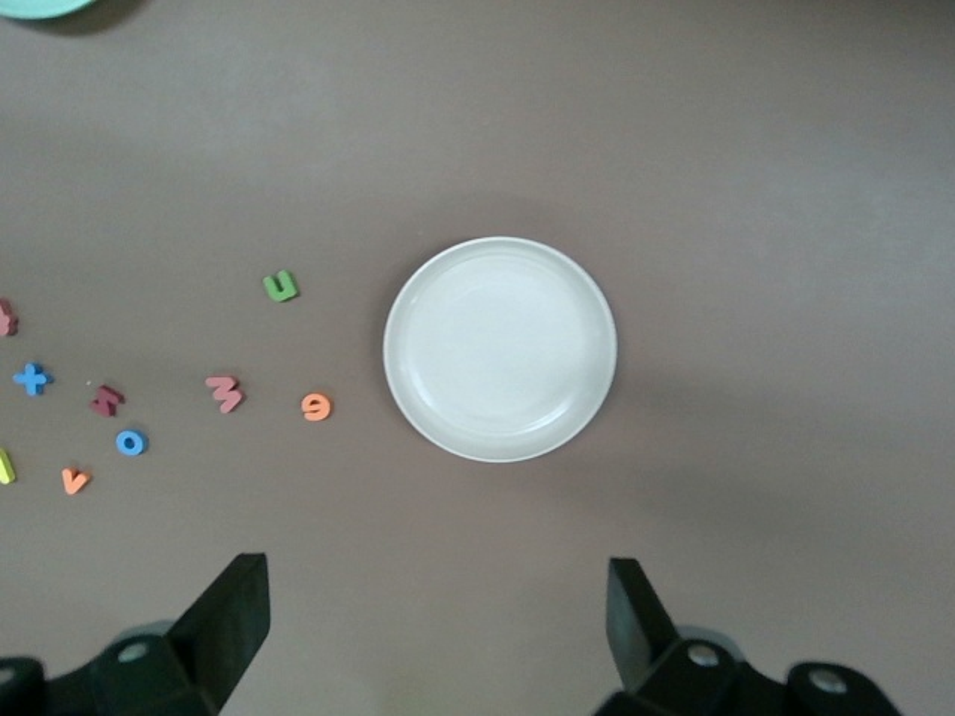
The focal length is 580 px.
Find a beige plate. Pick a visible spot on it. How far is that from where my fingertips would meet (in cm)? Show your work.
Where the fingertips would meet: at (443, 570), depth ≈ 16.4 cm
Beige plate: at (500, 348), depth ≈ 51.5 cm
Forward = object depth - fingertip depth = 51.5 - 16.4 = 35.1 cm
Right of the fingertips ≈ 2.8 cm
Down from the fingertips ≈ -7.0 cm
Straight-line distance = √(forward² + right² + down²) = √(35.1² + 2.8² + (-7.0)²) = 35.9 cm
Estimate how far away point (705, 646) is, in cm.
10.6
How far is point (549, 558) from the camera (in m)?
0.566
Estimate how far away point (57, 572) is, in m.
0.584
